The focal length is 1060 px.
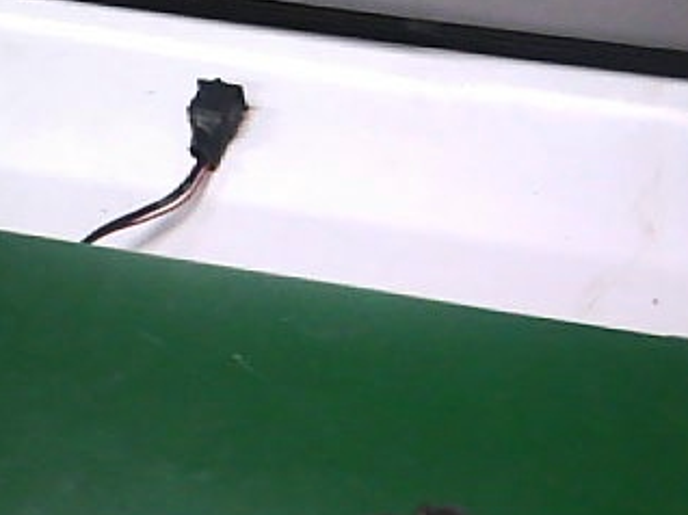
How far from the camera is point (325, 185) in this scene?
453 millimetres

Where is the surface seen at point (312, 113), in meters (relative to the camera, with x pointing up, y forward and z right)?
(0.063, 0.476, -0.014)

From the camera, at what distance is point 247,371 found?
327 mm

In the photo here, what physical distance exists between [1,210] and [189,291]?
15.3 cm

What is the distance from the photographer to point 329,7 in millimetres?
506

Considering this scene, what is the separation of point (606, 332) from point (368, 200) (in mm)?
151

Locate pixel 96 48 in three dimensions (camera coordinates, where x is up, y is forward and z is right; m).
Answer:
(0.097, 0.512, -0.115)

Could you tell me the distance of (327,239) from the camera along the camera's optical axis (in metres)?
0.437

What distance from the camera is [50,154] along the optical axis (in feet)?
1.565

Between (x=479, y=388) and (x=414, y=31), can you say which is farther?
(x=414, y=31)

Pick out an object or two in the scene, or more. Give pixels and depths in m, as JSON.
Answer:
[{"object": "green belt", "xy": [44, 423], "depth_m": 0.326}]

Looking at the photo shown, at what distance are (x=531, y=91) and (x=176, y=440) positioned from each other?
0.782 ft

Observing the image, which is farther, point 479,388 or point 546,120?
point 546,120

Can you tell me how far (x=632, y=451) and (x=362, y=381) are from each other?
0.082m

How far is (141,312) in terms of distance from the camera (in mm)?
344

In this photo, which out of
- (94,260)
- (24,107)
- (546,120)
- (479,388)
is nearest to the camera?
(479,388)

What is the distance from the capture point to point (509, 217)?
1.420ft

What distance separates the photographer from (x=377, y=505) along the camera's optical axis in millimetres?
299
